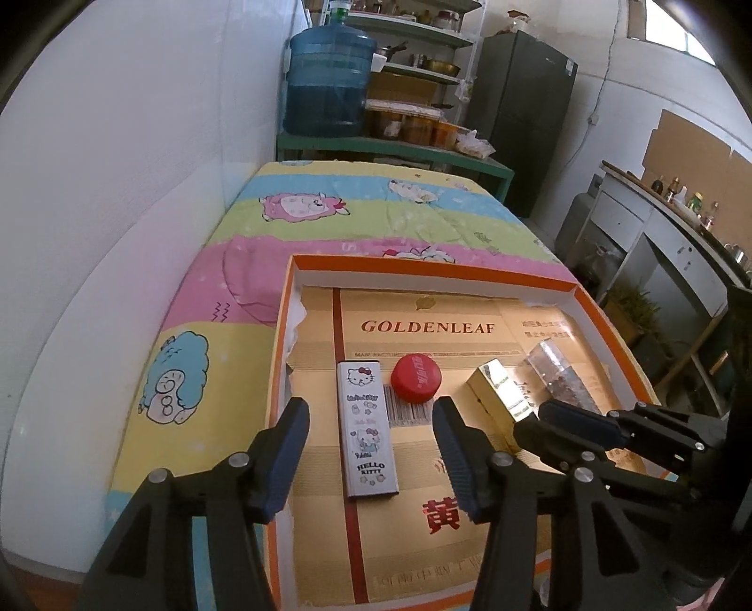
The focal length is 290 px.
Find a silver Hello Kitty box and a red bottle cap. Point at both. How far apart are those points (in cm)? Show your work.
Silver Hello Kitty box: pixel (364, 421), depth ≈ 14.4 cm
Red bottle cap: pixel (416, 376), depth ≈ 16.6 cm
Gap in the image plane ≈ 3.6 cm
Depth gap = 16.6 - 14.4 = 2.2 cm
Straight-line distance = sqrt(gap in the image plane^2 + depth gap^2) = sqrt(3.6^2 + 2.2^2) = 4.2 cm
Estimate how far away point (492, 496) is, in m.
0.064
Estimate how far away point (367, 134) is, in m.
0.799
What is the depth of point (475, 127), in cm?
156.2
